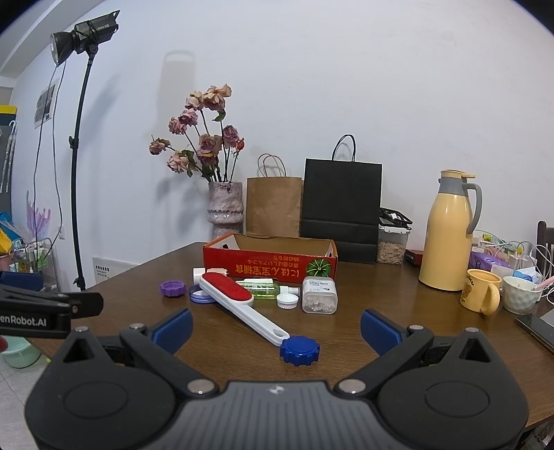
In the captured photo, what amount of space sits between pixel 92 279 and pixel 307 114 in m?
1.495

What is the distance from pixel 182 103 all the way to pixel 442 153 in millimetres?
1097

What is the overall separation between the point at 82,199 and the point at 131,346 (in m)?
1.614

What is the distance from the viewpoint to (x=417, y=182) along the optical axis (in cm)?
83.8

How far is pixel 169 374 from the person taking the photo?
0.058m

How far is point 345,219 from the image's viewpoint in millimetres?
811

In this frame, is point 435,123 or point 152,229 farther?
point 152,229

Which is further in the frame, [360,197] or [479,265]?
[360,197]

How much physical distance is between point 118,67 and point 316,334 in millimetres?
1613

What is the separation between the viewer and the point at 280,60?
2.724 ft

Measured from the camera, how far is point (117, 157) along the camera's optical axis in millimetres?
1073

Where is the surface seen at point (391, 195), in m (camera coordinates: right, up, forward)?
(0.414, 0.202, 0.870)

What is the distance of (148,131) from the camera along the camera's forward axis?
1.009m

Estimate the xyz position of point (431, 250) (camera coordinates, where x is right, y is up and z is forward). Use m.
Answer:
(0.406, -0.001, 0.596)

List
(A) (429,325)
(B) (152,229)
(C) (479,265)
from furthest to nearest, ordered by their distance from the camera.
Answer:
(B) (152,229) → (C) (479,265) → (A) (429,325)

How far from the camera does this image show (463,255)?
54.4cm

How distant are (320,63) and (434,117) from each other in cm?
49.0

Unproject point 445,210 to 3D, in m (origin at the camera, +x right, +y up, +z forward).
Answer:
(0.426, 0.100, 0.554)

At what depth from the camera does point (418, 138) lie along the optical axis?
0.797 m

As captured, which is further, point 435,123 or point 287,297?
point 435,123

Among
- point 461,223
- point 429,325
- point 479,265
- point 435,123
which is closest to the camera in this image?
point 429,325

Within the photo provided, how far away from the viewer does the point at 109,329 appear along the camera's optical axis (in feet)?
1.132

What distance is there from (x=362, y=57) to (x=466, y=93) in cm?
46.0
